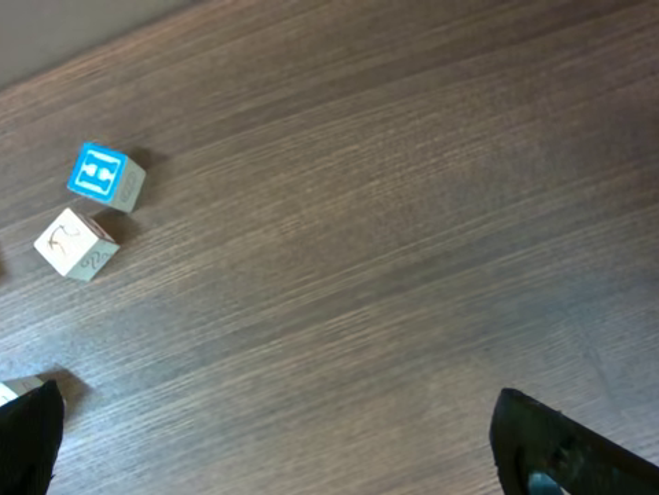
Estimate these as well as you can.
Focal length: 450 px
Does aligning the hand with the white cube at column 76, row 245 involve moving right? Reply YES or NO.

NO

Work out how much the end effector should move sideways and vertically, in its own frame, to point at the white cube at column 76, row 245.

Left 4.7 in, down 1.4 in

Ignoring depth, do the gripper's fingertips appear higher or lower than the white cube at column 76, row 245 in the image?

Lower

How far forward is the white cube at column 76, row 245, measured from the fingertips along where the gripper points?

Approx. 6.4 in

